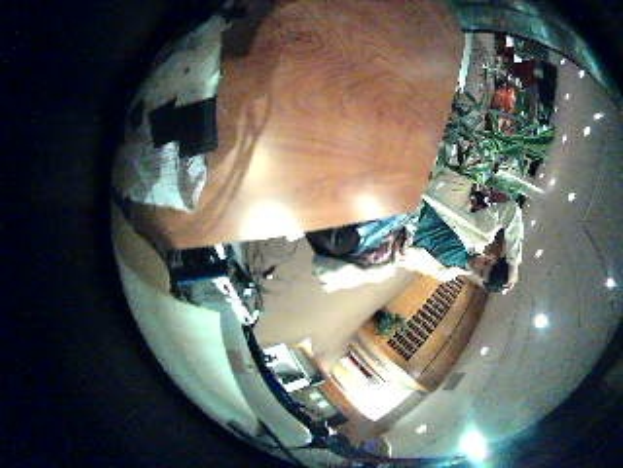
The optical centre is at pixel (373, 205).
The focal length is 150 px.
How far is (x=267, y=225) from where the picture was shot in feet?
0.531

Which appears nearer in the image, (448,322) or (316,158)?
(316,158)

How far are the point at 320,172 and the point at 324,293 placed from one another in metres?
1.929

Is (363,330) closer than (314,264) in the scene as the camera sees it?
No

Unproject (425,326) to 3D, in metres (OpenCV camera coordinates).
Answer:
(1.618, 3.765, 3.596)

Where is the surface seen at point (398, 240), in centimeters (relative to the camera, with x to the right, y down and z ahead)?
(10.7, 15.2, 62.6)

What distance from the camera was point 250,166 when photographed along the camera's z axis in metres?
0.122

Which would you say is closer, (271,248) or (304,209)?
(304,209)

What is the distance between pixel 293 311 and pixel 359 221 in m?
1.893

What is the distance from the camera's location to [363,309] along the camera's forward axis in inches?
113.16

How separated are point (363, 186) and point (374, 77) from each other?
0.170 m

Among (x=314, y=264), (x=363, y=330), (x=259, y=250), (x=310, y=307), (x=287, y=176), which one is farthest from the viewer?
(x=363, y=330)

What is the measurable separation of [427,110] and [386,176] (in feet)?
0.565

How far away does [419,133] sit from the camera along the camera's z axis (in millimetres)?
283

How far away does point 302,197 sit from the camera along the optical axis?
182 millimetres

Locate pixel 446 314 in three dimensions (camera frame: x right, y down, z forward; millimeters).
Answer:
(2381, 3538, 3743)

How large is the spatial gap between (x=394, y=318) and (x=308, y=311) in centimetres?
301.8

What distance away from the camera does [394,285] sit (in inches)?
138.68

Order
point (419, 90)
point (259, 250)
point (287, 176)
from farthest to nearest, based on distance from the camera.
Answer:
point (259, 250) > point (419, 90) > point (287, 176)

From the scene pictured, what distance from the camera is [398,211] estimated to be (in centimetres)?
36.5

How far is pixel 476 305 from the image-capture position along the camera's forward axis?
3.793 m

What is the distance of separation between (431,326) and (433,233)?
4.838 meters

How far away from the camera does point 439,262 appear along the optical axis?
2.560 ft
